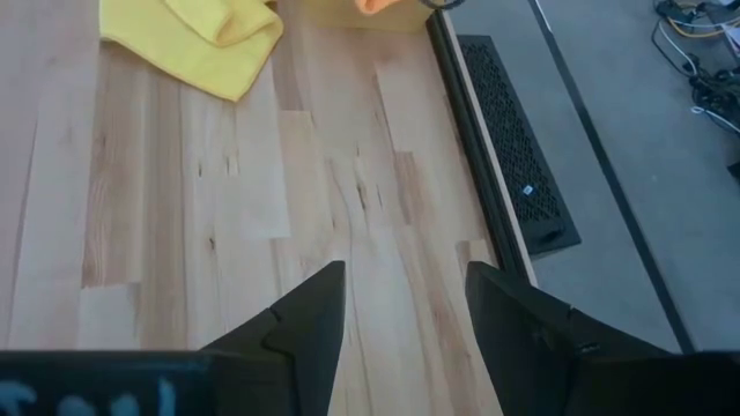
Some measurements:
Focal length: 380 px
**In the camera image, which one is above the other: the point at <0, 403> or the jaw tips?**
The jaw tips appear above the point at <0, 403> in the camera image.

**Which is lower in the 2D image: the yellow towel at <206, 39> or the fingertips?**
The fingertips are lower in the 2D image.

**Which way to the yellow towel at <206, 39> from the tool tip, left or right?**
Hmm, left.

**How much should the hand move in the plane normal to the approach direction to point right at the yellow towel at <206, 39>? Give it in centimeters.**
It's 19.9 cm left and 8.9 cm up.

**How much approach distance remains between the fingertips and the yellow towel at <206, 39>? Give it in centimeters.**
That'd be 36.8 cm.

